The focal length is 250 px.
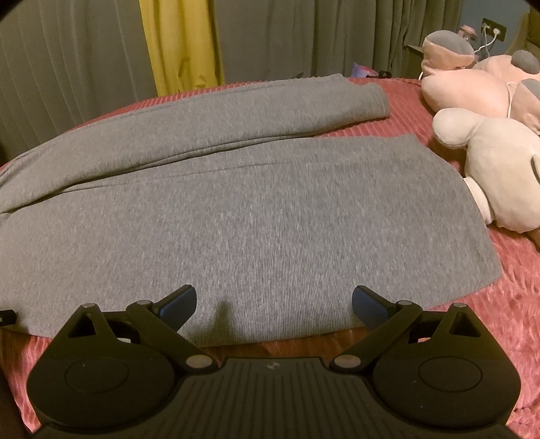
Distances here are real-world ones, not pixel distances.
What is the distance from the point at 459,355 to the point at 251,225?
21.4 cm

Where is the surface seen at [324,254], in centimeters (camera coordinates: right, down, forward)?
(4.5, 2.1, 22.5)

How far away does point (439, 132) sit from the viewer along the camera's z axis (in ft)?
0.964

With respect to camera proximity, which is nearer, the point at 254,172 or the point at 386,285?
the point at 386,285

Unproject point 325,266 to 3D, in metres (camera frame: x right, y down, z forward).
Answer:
(0.045, 0.031, 0.219)

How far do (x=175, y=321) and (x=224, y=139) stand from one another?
0.879ft

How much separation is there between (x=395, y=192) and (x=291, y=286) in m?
0.167

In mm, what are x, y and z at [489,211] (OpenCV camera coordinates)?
(285, -26, 244)

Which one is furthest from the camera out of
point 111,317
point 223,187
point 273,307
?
point 223,187

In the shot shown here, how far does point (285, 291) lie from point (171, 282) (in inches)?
4.00

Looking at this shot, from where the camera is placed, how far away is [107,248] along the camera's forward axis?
0.757 ft

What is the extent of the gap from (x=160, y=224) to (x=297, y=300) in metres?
0.161

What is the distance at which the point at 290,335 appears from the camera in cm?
19.0

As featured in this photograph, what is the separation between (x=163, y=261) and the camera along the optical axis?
0.224m

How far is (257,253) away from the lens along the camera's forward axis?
228 mm

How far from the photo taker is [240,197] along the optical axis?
0.268m

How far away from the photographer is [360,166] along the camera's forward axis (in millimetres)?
298

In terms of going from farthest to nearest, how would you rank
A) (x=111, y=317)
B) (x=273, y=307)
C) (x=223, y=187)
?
(x=223, y=187)
(x=273, y=307)
(x=111, y=317)

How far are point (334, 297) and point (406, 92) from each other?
1.823ft

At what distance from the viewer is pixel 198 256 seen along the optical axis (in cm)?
22.7

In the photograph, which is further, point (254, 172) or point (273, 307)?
point (254, 172)

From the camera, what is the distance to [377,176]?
0.287 meters

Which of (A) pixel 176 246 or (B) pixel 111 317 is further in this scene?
(A) pixel 176 246
